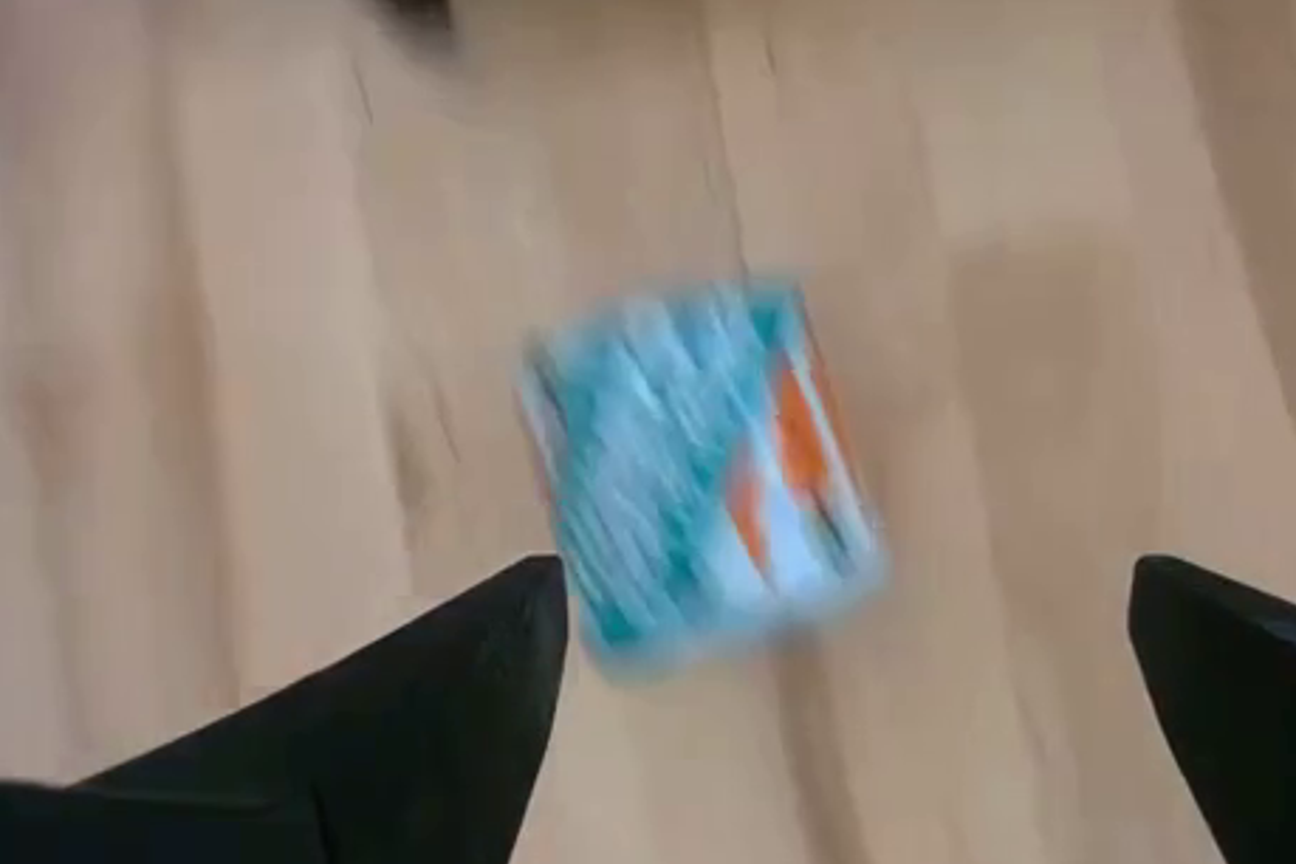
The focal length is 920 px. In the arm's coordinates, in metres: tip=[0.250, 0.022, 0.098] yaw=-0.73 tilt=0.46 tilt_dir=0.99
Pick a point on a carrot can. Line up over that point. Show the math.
Carrot can: at (710, 509)
Where the gripper would land: (858, 570)
Offset right in the picture ≈ -0.024 m
Offset up in the picture ≈ 0.011 m
Picture right, in the arm's axes = (cos(yaw), sin(yaw)) = (cos(-0.73), sin(-0.73)) = (0.745, -0.667)
Picture up, in the arm's axes = (-sin(yaw), cos(yaw)) = (0.667, 0.745)
Move = offset right · picture right + offset up · picture up = -0.024 · (0.745, -0.667) + 0.011 · (0.667, 0.745) = (-0.011, 0.024) m
New position = tip + move = (0.250, 0.022) + (-0.011, 0.024) = (0.239, 0.046) m
Distance to move = √((-0.011)² + 0.024²) = 0.026 m
Lined up before moving (within 0.02 m)? 0.026 ≥ 0.02, so no
